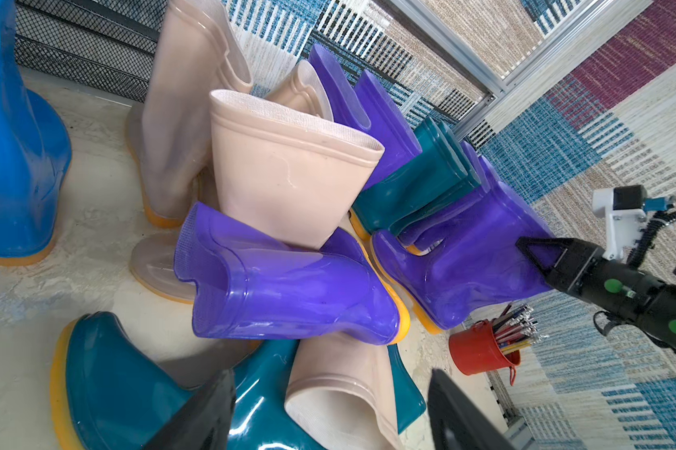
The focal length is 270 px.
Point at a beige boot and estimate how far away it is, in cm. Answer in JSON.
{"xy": [352, 382], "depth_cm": 28.7}
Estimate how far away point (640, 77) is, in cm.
57.5
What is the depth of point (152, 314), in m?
0.356
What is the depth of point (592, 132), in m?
0.632
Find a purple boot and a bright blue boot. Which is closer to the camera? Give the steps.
Purple boot: pixel (475, 271), depth ≈ 46.9 cm
Bright blue boot: pixel (13, 139), depth ≈ 18.5 cm
Compare the depths: 18.5 < 46.9
Closer: bright blue boot
